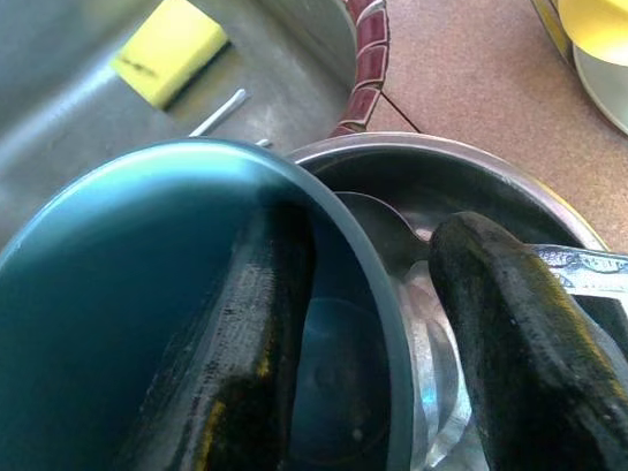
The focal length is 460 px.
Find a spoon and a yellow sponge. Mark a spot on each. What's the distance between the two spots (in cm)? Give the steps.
Spoon: pixel (585, 272), depth: about 10.8 cm
Yellow sponge: pixel (179, 38), depth: about 40.7 cm
Offset across the image: about 25.2 cm
Depth offset = 40.7 - 10.8 = 29.9 cm
Total distance = sqrt(offset across the image^2 + depth offset^2) = sqrt(25.2^2 + 29.9^2) = 39.1 cm
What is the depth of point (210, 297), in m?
0.068
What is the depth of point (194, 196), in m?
0.096
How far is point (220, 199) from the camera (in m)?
0.097
